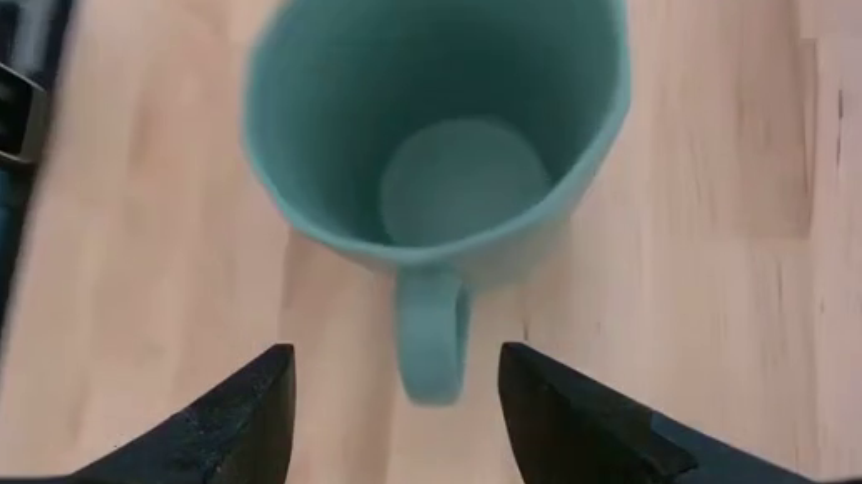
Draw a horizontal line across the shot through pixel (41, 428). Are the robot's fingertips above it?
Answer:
Yes
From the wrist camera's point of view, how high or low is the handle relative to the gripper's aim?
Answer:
Up: 0.4 cm
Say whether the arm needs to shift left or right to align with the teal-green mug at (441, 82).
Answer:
Right
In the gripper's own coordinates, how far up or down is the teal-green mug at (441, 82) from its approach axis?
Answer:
Up: 5.1 cm
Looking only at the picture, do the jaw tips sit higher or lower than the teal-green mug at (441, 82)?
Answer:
Lower
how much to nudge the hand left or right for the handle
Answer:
Right: 0.7 cm
